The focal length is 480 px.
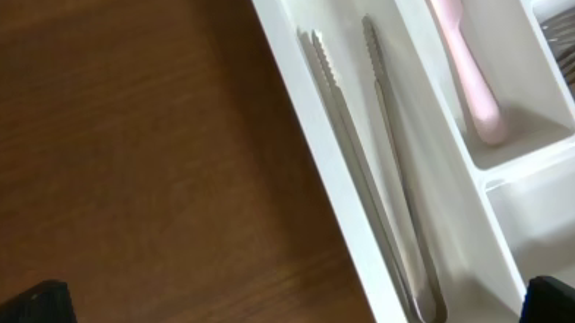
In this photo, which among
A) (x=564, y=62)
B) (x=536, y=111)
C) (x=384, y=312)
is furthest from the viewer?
(x=564, y=62)

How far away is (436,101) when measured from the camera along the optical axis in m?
0.31

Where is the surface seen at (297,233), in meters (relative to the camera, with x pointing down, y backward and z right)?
(0.052, -0.350, 0.008)

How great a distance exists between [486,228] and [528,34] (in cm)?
13.8

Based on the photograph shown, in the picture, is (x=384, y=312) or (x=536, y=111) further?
(x=536, y=111)

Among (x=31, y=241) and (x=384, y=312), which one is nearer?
(x=384, y=312)

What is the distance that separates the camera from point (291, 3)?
0.36 metres

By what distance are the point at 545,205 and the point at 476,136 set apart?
0.237ft

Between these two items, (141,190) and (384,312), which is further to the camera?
(141,190)

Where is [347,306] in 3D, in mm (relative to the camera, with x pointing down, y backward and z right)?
(104, -346, 43)

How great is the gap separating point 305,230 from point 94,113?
0.18m

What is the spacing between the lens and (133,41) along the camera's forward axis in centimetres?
36.4

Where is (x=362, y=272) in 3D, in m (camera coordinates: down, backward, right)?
(0.069, -0.298, 0.047)

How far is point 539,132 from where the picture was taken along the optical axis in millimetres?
329

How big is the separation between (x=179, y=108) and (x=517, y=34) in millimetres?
252

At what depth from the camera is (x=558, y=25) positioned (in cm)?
35.8

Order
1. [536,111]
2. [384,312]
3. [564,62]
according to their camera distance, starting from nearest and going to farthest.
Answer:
[384,312], [536,111], [564,62]

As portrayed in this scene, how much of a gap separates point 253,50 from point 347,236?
160 millimetres

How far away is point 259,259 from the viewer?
34.9cm

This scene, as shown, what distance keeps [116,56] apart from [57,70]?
4.5 cm

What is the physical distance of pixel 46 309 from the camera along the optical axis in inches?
3.50

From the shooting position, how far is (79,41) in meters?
0.36

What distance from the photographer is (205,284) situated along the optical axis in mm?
347
